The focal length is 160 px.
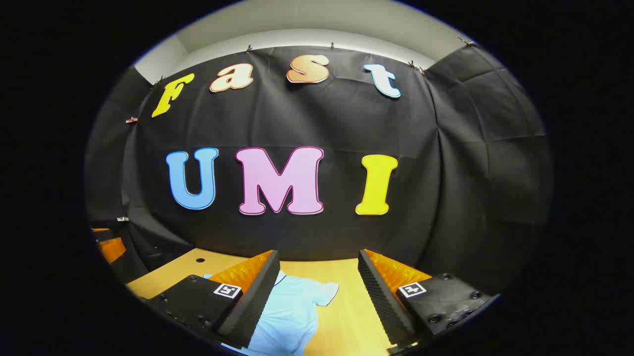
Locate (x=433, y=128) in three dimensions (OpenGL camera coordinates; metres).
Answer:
(0.641, 0.334, -0.662)

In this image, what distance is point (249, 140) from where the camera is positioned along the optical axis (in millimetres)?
658

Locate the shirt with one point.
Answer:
(292, 311)

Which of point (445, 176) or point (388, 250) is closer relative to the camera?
point (445, 176)

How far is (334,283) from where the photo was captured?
531mm

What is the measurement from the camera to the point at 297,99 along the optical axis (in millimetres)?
662

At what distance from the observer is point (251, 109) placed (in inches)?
25.66

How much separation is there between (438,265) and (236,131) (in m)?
1.250

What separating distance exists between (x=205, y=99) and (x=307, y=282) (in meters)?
1.145

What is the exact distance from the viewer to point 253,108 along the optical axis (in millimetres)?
652

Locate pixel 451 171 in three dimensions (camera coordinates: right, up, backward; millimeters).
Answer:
(664, 57, -578)

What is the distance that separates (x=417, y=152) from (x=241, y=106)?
92.6 cm

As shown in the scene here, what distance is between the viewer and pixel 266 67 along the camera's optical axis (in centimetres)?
64.3

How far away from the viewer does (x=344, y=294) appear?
0.445 m

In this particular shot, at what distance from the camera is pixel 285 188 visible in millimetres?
670

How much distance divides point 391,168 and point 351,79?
0.579 m
